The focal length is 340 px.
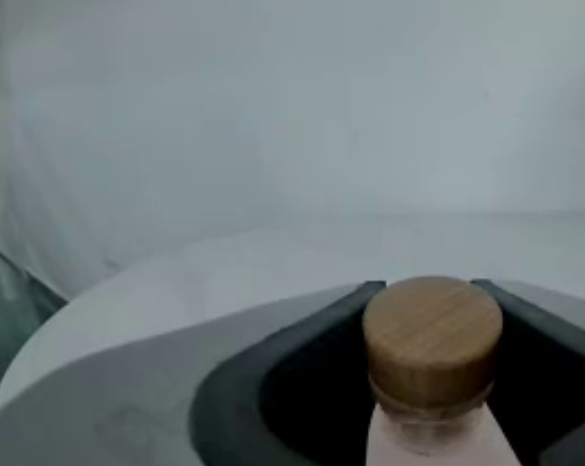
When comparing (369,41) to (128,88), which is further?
(128,88)

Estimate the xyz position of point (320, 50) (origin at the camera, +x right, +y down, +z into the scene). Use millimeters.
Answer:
(35, -333, 568)

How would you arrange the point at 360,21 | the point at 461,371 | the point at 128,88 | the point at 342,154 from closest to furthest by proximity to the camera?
the point at 461,371, the point at 360,21, the point at 342,154, the point at 128,88

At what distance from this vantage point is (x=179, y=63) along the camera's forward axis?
0.776 metres

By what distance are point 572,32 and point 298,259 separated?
0.549 m

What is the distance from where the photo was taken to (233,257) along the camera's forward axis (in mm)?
529

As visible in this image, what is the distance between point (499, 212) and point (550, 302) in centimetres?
26.9

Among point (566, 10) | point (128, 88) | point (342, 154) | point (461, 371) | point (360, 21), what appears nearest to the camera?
point (461, 371)

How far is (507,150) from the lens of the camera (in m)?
0.457

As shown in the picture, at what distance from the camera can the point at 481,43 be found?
41.1 centimetres

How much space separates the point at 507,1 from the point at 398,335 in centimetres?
55.3

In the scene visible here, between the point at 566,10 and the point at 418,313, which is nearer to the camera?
the point at 418,313

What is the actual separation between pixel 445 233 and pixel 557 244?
169mm

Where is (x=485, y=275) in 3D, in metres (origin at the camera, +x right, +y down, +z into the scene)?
(0.220, 0.062, 0.367)

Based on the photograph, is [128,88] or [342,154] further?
[128,88]

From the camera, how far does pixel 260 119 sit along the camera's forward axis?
697mm

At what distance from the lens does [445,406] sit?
0.082 metres

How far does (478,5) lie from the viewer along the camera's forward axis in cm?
38.7

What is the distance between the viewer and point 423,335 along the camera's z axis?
0.081m

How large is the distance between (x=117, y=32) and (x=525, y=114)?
42.59 inches

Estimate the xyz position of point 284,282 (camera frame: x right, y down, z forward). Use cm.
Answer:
(-1.0, 6.0, 44.6)

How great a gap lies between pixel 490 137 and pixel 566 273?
257 millimetres

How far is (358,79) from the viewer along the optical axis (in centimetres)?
55.0
